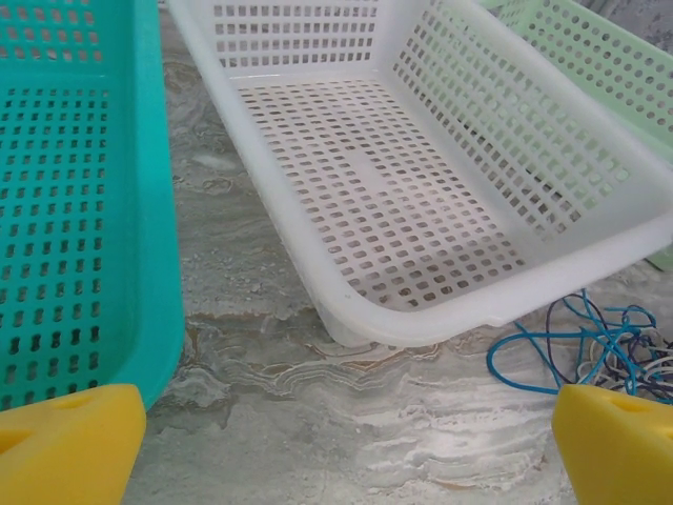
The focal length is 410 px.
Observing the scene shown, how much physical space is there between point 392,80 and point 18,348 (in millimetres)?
390

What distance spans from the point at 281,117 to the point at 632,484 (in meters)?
0.351

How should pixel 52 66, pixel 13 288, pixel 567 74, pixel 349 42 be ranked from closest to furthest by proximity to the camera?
pixel 13 288 → pixel 52 66 → pixel 349 42 → pixel 567 74

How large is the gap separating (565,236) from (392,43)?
260 millimetres

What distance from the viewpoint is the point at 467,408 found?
252 millimetres

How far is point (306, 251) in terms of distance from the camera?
0.161 m

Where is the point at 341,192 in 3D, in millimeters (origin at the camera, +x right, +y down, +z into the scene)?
(0, -48, 327)

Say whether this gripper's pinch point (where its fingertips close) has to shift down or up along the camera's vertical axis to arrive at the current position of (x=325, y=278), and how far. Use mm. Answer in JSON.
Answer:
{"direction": "up", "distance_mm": 26}

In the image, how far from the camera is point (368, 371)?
0.823 ft

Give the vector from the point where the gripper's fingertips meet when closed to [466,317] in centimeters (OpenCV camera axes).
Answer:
(4.8, -1.0, 7.1)

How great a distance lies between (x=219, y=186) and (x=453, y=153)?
0.697 feet

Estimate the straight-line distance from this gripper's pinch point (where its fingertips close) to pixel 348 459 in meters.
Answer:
0.147

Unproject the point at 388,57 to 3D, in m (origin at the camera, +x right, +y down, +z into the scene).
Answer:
(0.049, -0.206, 0.431)

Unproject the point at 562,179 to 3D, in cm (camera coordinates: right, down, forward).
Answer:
(16.9, -5.6, 31.3)

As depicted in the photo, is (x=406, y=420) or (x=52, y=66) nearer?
(x=406, y=420)

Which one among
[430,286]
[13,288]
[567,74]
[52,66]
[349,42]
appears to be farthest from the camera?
[567,74]

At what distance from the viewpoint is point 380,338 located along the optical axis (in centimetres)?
15.0

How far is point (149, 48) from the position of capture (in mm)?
208

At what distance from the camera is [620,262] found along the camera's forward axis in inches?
8.07

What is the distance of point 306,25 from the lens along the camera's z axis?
390 mm

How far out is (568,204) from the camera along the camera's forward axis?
31.5cm

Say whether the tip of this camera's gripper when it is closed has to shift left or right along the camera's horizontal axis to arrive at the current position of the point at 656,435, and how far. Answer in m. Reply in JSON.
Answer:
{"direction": "right", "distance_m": 0.050}

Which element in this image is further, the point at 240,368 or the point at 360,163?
the point at 360,163

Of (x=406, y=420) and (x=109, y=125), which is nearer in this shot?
(x=406, y=420)

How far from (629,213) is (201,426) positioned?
0.980 feet

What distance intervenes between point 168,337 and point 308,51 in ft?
1.170

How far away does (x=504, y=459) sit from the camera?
9.40 inches
